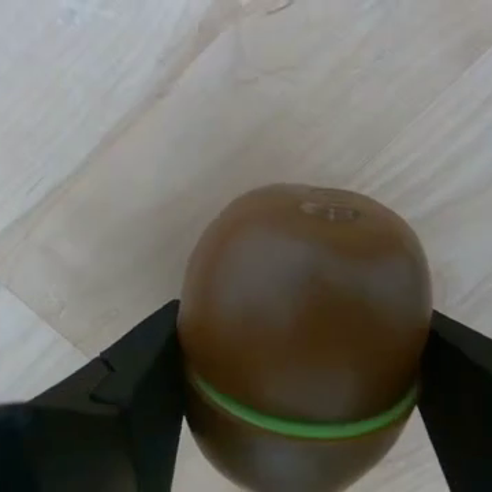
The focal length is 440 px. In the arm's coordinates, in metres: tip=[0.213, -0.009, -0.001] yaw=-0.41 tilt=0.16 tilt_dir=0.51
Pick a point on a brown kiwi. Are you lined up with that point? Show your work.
Brown kiwi: pixel (304, 347)
Going straight down, the gripper lands at: (308, 327)
Error right in the image ≈ -0.007 m
Error up in the image ≈ 0.010 m (measured parallel to the ground, though from here the point appears below the landing spot)
Image right, in the arm's axes = (cos(yaw), sin(yaw)) = (cos(-0.41), sin(-0.41)) = (0.917, -0.399)
Image up, in the arm's axes = (-sin(yaw), cos(yaw)) = (0.399, 0.917)
Move = error right × image right + error up × image up = -0.007 × (0.917, -0.399) + 0.010 × (0.399, 0.917) = (-0.002, 0.012) m
Goal = tip + move = (0.213, -0.009) + (-0.002, 0.012) = (0.211, 0.003) m
Distance to move = √((-0.002)² + 0.012²) = 0.012 m
Lined up (within 0.02 m)? 0.012 < 0.02, so yes
